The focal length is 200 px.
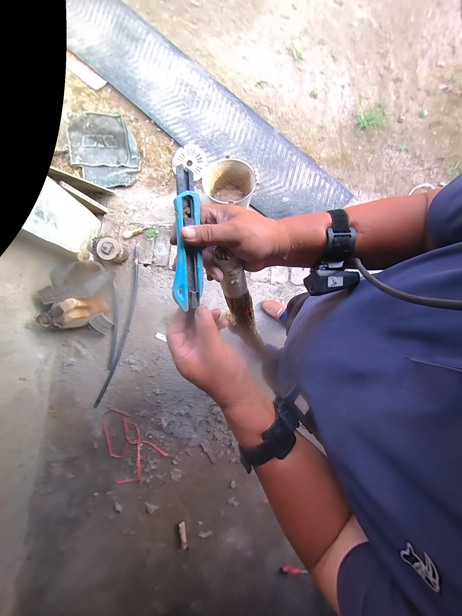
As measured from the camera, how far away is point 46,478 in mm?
1144

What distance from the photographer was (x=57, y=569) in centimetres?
107.3

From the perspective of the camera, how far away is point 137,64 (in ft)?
4.547

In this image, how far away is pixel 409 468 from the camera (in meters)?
0.141

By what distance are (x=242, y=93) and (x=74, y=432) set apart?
2402mm

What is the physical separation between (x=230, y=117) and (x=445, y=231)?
171.3 cm

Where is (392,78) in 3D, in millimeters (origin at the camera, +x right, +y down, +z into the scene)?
(1130, -1605, 1432)

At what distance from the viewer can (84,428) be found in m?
1.172

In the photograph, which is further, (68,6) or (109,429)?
(68,6)

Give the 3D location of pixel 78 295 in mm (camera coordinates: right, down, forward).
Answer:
(-738, -63, 994)

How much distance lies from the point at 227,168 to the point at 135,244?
0.712 m

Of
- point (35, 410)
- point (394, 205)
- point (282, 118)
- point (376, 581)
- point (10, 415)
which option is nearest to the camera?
point (376, 581)

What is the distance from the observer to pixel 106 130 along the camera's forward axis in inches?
50.84

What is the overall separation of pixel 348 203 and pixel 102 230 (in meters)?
1.564

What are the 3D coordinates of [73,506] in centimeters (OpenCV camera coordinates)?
(-86.2, 109.1, 112.3)

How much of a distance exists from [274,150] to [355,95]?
0.668 meters

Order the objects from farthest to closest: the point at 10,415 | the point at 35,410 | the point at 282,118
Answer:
the point at 282,118 → the point at 35,410 → the point at 10,415

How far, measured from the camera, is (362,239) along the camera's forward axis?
0.850 ft

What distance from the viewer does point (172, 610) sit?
3.614ft

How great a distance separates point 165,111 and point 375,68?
1440 mm

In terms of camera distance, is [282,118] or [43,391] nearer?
[43,391]

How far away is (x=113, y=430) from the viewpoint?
1.182 metres
